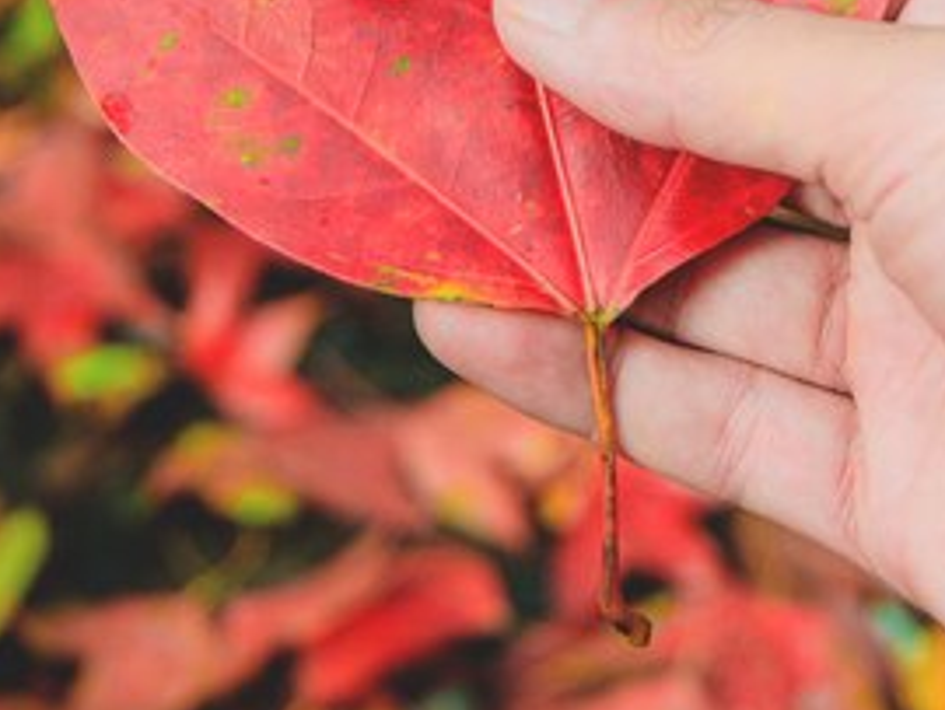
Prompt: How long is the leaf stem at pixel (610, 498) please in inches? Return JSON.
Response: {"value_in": 2}

